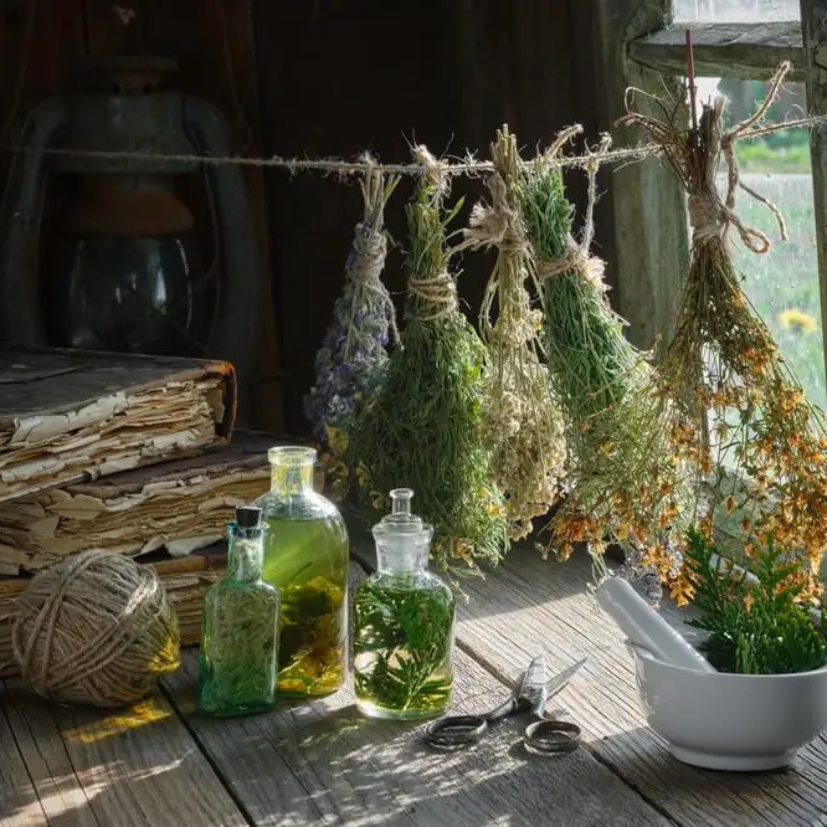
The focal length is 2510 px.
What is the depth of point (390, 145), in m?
1.977
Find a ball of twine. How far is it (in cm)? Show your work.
Location: (96, 631)
Edge pixels: (14, 637), (176, 623)
Span in the image = sqrt((176 - 14)**2 + (637 - 623)**2) = 163 px
Actual span ~ 9.4 cm
Distance from the camera = focal length * actual span / span in the image = 2510 * 9.4 / 163 = 144.7 cm
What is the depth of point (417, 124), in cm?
197.2
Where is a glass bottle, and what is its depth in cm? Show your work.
Location: (307, 575)
Edge pixels: (292, 446), (317, 694)
Span in the image = sqrt((317 - 292)**2 + (694 - 446)**2) = 249 px
Actual span ~ 14.5 cm
Distance from the camera = focal length * actual span / span in the image = 2510 * 14.5 / 249 = 146.2 cm
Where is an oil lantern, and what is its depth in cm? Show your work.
Location: (127, 225)
Edge pixels: (99, 63), (149, 352)
Span in the image = sqrt((149 - 99)**2 + (352 - 63)**2) = 293 px
Actual span ~ 21.8 cm
Distance from the camera = focal length * actual span / span in the image = 2510 * 21.8 / 293 = 186.8 cm
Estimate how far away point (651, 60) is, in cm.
164.3
